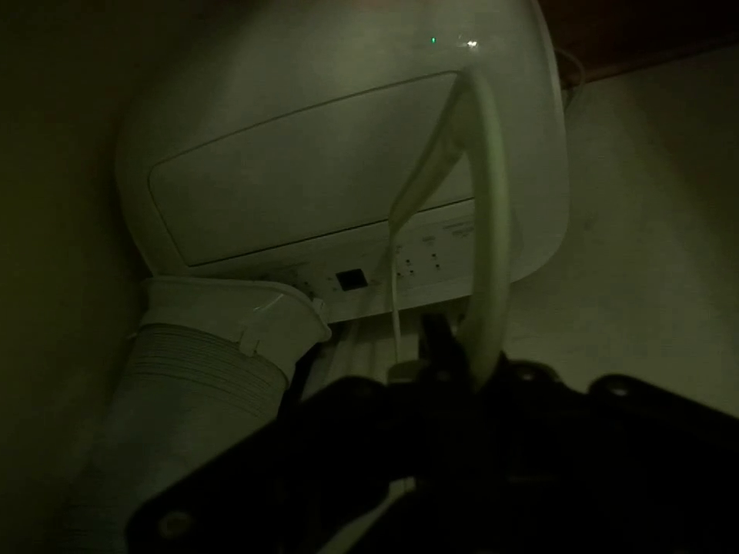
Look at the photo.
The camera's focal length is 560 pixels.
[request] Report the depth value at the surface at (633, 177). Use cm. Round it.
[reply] 74 centimeters
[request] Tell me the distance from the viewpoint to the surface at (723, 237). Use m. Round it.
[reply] 0.61 meters
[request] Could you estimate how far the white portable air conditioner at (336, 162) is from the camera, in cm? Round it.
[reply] 47 centimeters
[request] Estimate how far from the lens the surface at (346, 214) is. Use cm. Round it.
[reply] 49 centimeters
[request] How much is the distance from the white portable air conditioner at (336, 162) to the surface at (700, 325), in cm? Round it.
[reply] 38 centimeters
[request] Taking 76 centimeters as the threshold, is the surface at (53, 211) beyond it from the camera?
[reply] no
